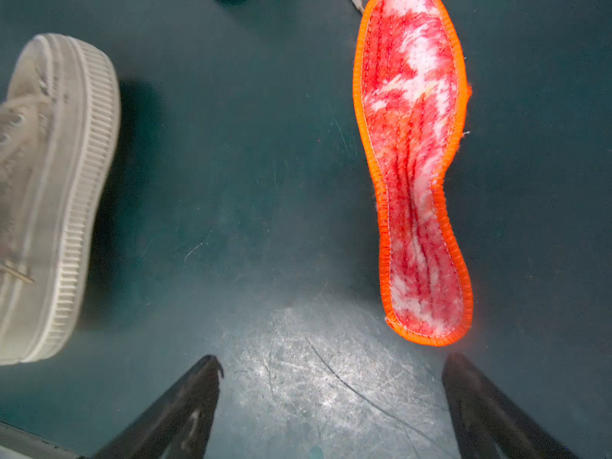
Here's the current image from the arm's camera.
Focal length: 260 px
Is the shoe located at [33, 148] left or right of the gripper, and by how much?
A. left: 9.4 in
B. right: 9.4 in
A.
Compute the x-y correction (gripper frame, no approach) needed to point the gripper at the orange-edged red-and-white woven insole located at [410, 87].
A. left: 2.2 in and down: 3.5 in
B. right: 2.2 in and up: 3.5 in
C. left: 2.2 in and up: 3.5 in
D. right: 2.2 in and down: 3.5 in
B.
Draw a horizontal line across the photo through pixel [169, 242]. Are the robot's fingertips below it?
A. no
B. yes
B.
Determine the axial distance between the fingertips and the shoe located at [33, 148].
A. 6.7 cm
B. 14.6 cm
B.
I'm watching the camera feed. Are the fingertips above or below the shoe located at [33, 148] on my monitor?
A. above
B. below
B.
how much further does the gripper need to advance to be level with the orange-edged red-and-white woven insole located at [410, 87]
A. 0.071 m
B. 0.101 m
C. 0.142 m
C.
